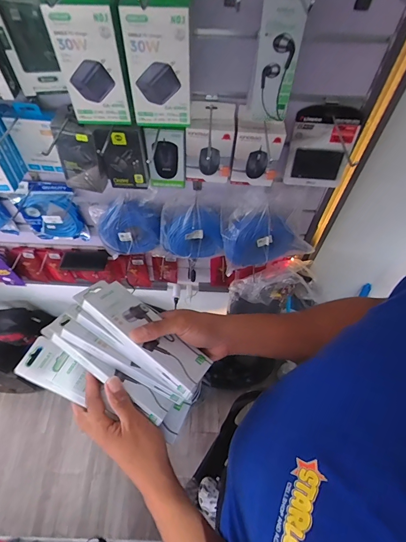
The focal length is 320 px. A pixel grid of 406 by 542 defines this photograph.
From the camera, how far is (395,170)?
2.596ft

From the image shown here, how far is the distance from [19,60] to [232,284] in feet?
2.65

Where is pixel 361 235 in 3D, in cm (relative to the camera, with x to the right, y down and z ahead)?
(50.3, -11.2, 102.8)

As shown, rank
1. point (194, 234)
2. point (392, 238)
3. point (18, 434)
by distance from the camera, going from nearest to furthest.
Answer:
1. point (194, 234)
2. point (392, 238)
3. point (18, 434)

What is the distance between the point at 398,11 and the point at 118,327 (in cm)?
57.3

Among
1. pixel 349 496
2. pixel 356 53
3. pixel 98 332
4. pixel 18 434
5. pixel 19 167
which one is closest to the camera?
pixel 349 496

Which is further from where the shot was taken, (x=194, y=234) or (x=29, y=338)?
(x=29, y=338)

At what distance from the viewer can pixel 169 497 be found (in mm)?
377

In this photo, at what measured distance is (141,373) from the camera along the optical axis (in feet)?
1.38

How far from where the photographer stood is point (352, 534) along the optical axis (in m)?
0.19

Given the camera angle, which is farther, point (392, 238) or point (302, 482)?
point (392, 238)

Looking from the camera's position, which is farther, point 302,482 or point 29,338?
point 29,338

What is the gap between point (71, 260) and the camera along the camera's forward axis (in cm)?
102.4

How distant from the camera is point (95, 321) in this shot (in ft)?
1.39

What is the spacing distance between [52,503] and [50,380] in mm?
1575

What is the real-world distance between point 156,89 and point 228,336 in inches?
15.14

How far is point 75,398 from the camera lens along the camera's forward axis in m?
0.44

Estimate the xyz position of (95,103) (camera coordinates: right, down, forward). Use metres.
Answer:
(-0.171, -0.267, 0.515)

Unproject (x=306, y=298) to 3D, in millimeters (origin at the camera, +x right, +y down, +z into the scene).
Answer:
(345, 92, 1078)

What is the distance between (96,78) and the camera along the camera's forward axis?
48.4 cm

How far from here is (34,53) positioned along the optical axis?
1.732 ft

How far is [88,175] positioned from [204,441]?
1503 mm

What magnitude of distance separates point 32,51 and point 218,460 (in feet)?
4.66
